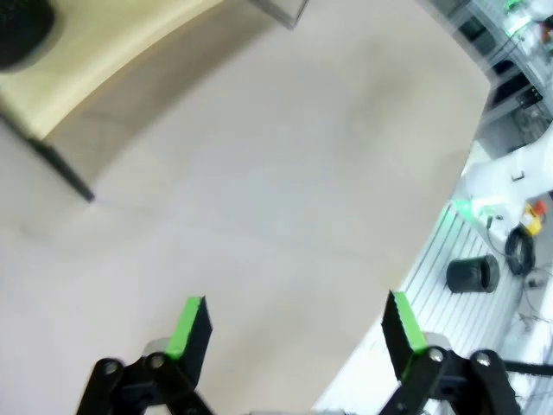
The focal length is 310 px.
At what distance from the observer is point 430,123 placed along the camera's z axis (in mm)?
568

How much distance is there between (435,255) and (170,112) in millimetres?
628

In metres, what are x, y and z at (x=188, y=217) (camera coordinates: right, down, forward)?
(-0.116, -0.008, 0.372)

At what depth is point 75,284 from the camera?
1.015 ft

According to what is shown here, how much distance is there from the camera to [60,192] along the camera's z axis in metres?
0.321

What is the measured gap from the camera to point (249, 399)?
0.351m

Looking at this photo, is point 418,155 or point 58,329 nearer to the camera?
point 58,329

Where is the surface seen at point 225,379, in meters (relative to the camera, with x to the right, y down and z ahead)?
(-0.070, 0.193, 0.348)

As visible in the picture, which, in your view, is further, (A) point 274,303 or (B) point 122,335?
(A) point 274,303

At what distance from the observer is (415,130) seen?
54.3 centimetres

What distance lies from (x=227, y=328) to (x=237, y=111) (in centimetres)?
29.4

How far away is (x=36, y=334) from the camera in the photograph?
0.277m

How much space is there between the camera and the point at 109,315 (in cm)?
31.7

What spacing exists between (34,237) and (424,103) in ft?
2.346

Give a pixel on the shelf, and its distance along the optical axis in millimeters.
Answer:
(113,61), 195 millimeters

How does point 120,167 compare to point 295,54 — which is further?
point 295,54

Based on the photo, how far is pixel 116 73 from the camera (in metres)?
0.205

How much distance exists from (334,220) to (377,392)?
1.116 feet
